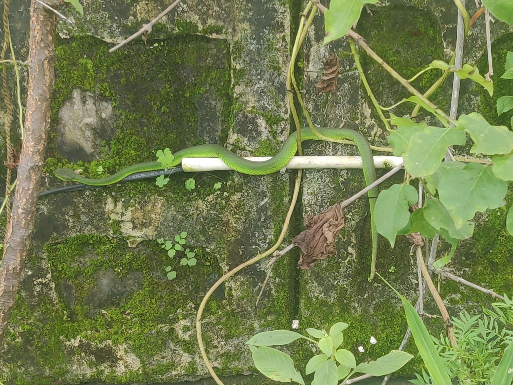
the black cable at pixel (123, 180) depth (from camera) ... 0.871m
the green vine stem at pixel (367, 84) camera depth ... 0.730m
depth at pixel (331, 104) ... 0.853m
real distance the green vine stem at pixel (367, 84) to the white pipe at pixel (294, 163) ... 0.188m
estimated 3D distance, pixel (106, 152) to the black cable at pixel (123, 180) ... 0.058m
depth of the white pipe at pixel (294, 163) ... 0.853m
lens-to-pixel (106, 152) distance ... 0.876m
